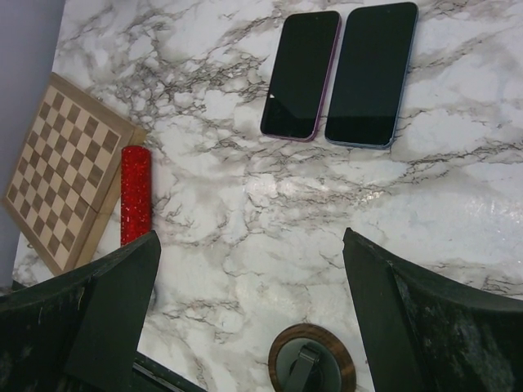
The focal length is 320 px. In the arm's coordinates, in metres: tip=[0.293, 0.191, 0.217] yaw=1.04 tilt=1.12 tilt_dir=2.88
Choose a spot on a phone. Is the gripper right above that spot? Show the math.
Phone: at (377, 45)
Going straight down, the gripper lands at: (355, 246)
Offset right in the image ≈ 0.041 m
Offset up in the image ≈ 0.201 m
Image right, in the arm's axes = (cos(yaw), sin(yaw)) = (cos(1.04), sin(1.04)) = (0.506, 0.862)
Image up, in the arm's axes = (-sin(yaw), cos(yaw)) = (-0.862, 0.506)
Move = offset right * image right + offset up * image up = 0.041 * (0.506, 0.862) + 0.201 * (-0.862, 0.506) = (-0.153, 0.137) m
Target = tip + move = (0.293, 0.191) + (-0.153, 0.137) = (0.140, 0.328) m
Length of the move = sqrt((-0.153)^2 + 0.137^2) = 0.205 m
Lined up (within 0.02 m)? 0.205 >= 0.02, so no
